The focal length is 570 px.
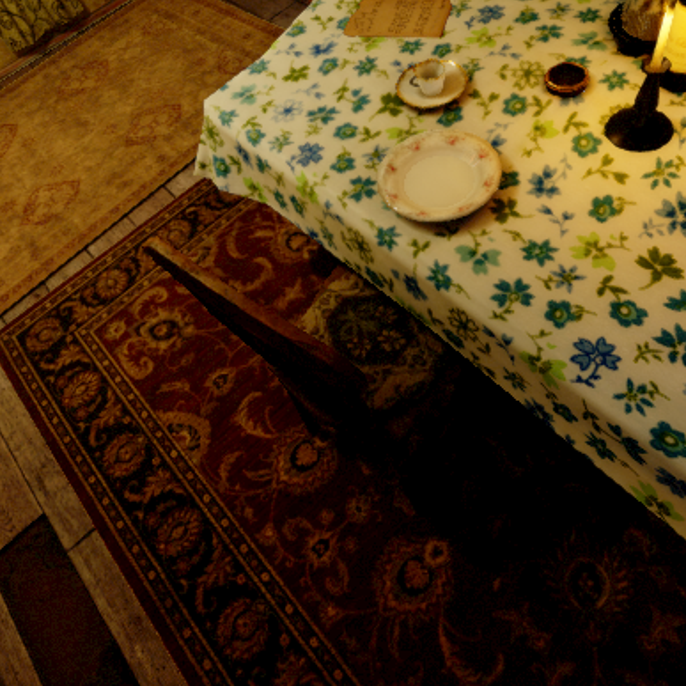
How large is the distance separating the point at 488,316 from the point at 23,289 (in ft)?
7.84

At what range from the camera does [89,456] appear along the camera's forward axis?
225 centimetres

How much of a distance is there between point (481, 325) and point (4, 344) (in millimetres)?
2276

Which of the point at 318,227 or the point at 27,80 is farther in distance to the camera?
the point at 27,80

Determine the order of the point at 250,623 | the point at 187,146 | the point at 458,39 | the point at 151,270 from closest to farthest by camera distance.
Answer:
the point at 458,39 < the point at 250,623 < the point at 151,270 < the point at 187,146

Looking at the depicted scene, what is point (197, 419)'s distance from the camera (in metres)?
2.21

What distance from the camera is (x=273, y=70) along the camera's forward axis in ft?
5.63

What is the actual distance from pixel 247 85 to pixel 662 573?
6.19 feet

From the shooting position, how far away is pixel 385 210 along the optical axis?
4.44 feet

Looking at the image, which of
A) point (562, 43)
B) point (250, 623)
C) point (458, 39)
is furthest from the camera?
point (250, 623)

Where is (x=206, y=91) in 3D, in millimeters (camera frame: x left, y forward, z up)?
(759, 3185, 1429)

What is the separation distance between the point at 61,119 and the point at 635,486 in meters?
3.53

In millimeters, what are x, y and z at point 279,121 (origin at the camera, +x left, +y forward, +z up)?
(177, 1597, 635)

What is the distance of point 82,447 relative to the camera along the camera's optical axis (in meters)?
2.27

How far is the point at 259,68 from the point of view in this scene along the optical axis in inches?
68.4

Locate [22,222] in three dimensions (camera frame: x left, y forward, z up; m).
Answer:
(1.62, 2.99, 0.63)

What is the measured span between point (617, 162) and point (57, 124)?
3200 mm

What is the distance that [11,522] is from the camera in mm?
2208

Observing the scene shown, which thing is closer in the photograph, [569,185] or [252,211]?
[569,185]

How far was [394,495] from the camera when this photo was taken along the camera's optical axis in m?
1.90

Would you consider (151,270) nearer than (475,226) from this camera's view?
No

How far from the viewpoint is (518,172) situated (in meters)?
1.31

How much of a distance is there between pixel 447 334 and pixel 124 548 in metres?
1.39
